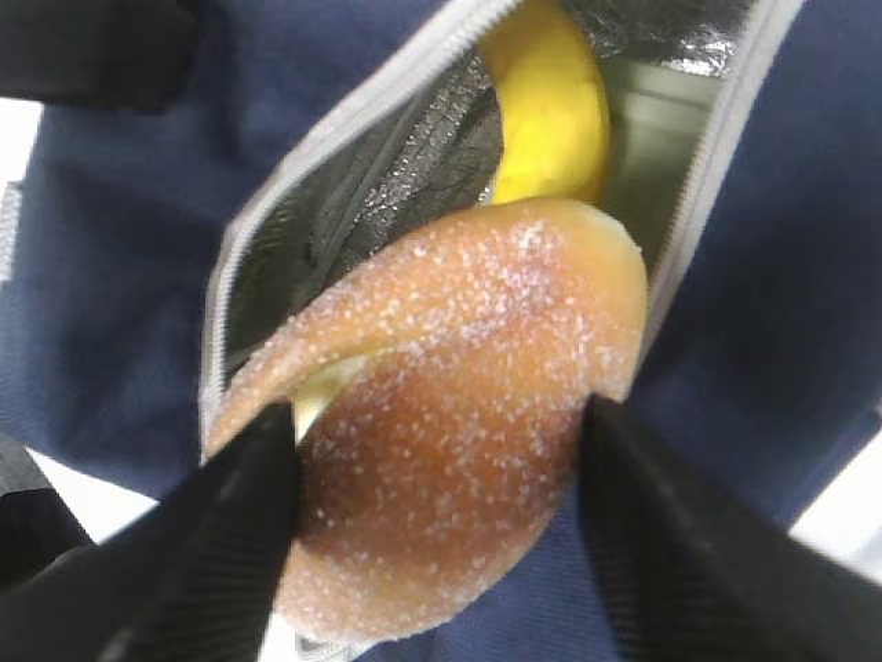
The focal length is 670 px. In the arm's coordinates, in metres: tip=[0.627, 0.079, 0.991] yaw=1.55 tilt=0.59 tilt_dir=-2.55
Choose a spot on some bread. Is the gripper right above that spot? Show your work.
Bread: at (463, 345)
Where the gripper would land: (437, 447)
Offset right in the image: about 0.008 m
Offset up in the image: about 0.018 m
Image right, in the arm's axes = (cos(yaw), sin(yaw)) = (cos(1.55), sin(1.55)) = (0.021, 1.000)
Image up, in the arm's axes = (-sin(yaw), cos(yaw)) = (-1.000, 0.021)
Move = offset right * image right + offset up * image up = 0.008 * (0.021, 1.000) + 0.018 * (-1.000, 0.021) = (-0.018, 0.008) m
Target = tip + move = (0.627, 0.079) + (-0.018, 0.008) = (0.609, 0.087) m
Distance to move = sqrt((-0.018)^2 + 0.008^2) = 0.01970 m
Lined up (within 0.02 m)? 0.01970 < 0.02, so yes
